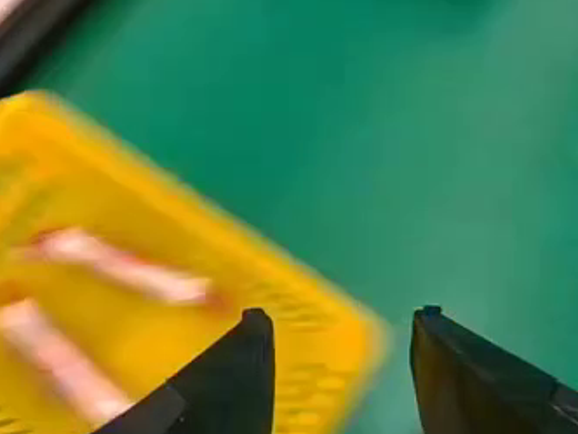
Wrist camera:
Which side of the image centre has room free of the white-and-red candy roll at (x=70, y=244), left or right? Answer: Right.
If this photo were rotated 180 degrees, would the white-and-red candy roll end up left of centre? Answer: No.
